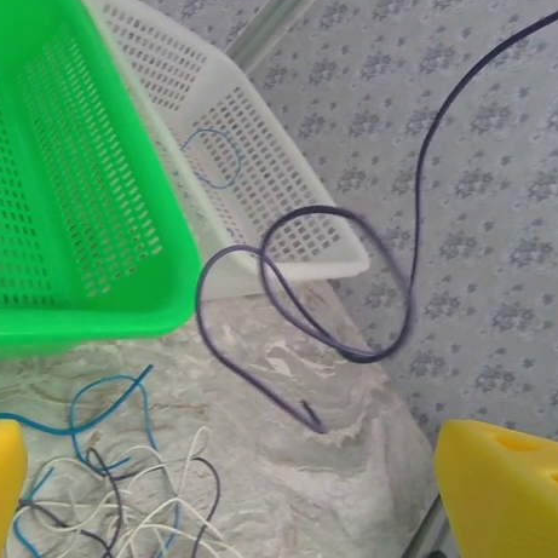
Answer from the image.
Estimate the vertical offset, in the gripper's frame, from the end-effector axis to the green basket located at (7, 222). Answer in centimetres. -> 4.4 cm down
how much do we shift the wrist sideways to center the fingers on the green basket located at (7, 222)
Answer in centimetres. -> 15.7 cm to the left
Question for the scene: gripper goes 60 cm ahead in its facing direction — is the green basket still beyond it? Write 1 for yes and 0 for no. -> 0
